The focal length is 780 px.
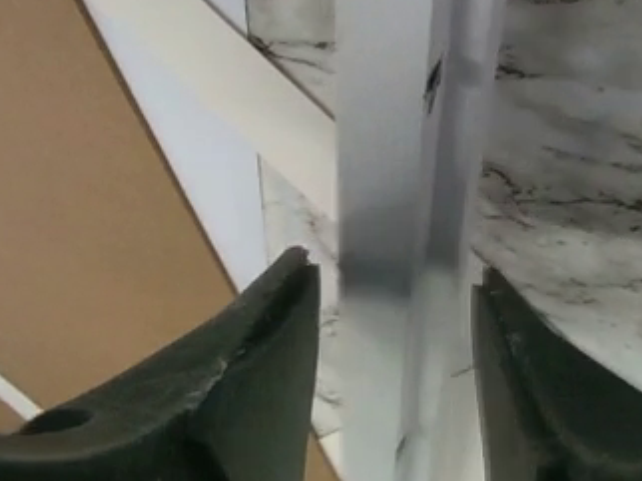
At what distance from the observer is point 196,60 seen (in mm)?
180

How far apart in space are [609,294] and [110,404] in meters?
0.109

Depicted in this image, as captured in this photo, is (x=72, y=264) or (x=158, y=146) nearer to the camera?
(x=158, y=146)

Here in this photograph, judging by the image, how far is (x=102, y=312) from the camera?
29.2 cm

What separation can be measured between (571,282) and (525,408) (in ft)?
0.289

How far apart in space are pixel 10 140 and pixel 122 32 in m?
0.077

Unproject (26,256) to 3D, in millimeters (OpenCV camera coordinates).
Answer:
(-104, 5, 294)

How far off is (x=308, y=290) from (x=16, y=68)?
0.399ft

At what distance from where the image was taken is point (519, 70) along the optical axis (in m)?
0.136

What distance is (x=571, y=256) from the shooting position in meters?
0.159

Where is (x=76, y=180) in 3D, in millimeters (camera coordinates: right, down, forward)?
(-72, -18, 242)

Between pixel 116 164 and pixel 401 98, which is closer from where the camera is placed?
pixel 401 98

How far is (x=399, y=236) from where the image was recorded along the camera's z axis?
5.56 inches

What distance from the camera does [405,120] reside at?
0.125m

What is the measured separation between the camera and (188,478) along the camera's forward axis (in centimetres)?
7.7

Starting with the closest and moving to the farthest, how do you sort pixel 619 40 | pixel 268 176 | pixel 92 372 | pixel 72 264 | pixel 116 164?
pixel 619 40, pixel 268 176, pixel 116 164, pixel 72 264, pixel 92 372

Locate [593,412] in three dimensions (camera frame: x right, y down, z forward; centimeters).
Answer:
(2.8, 1.8, 7.8)

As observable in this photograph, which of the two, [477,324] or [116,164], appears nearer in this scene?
[477,324]

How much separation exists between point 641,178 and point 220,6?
0.304 feet

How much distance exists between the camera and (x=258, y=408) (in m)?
0.108

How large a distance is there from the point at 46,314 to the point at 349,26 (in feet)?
0.779

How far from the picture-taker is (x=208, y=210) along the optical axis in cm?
21.7

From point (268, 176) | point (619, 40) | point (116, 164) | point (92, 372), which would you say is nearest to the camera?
point (619, 40)
